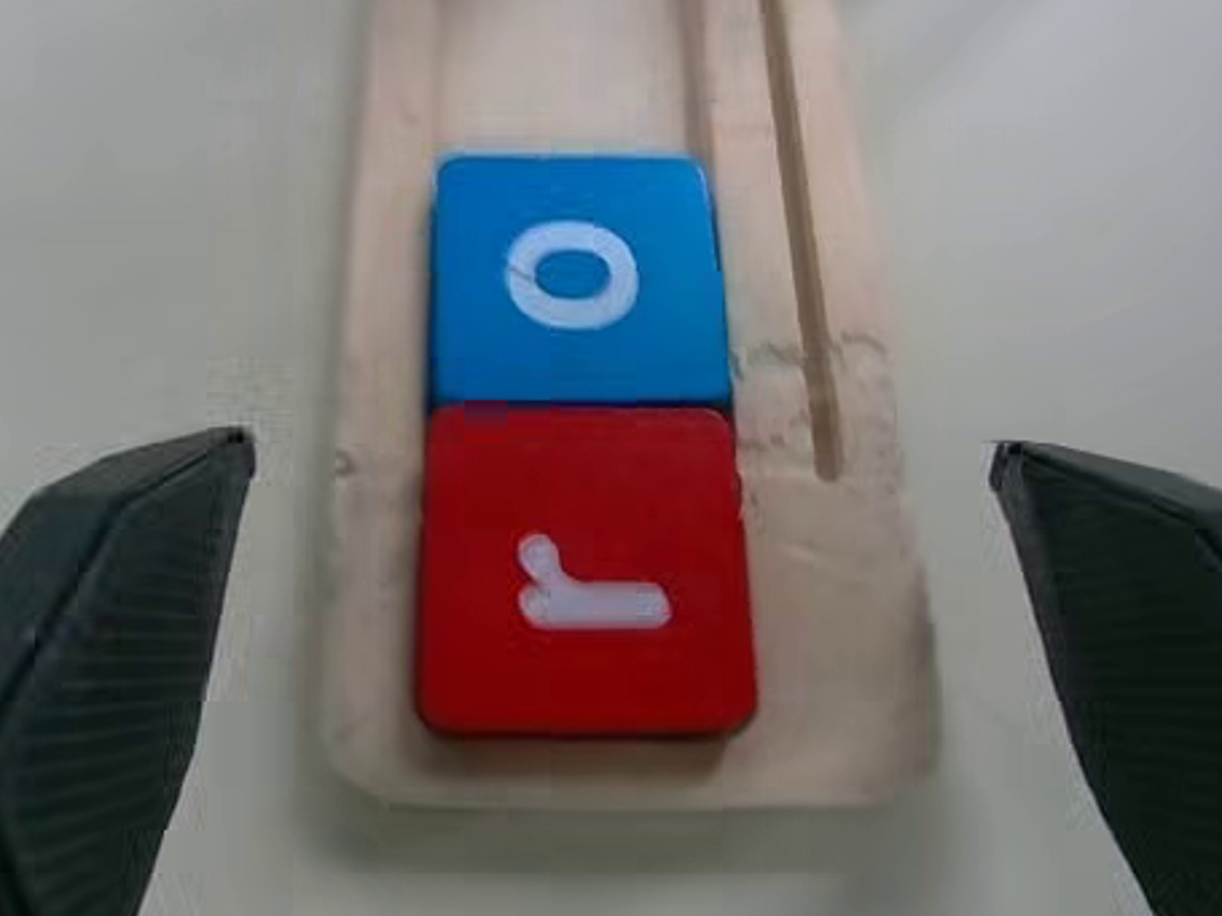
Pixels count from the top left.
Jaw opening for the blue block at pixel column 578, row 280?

~3.0 cm

